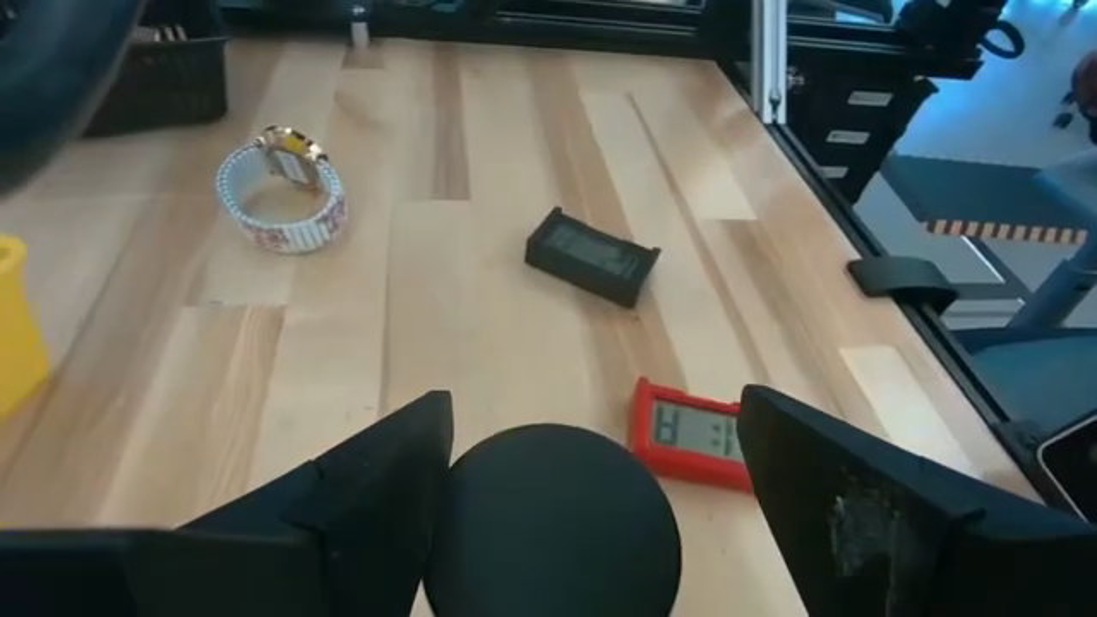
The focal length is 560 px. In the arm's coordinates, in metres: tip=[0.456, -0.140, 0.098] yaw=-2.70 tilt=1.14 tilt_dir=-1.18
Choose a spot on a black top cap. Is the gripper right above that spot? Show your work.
Black top cap: at (549, 523)
Going straight down, the gripper lands at: (543, 599)
Offset right in the picture ≈ -0.010 m
Offset up in the picture ≈ -0.024 m (as if seen from straight overhead; perspective puts the point's pixel above the landing spot)
Picture right, in the arm's axes = (cos(yaw), sin(yaw)) = (cos(-2.70), sin(-2.70)) = (-0.904, -0.427)
Picture up, in the arm's axes = (-sin(yaw), cos(yaw)) = (0.427, -0.904)
Move = offset right × picture right + offset up × picture up = -0.010 × (-0.904, -0.427) + (-0.024) × (0.427, -0.904) = (-0.001, 0.026) m
New position = tip + move = (0.456, -0.140) + (-0.001, 0.026) = (0.455, -0.114) m
Distance to move = √((-0.001)² + 0.026²) = 0.026 m
Lined up (within 0.02 m)? 0.026 ≥ 0.02, so no
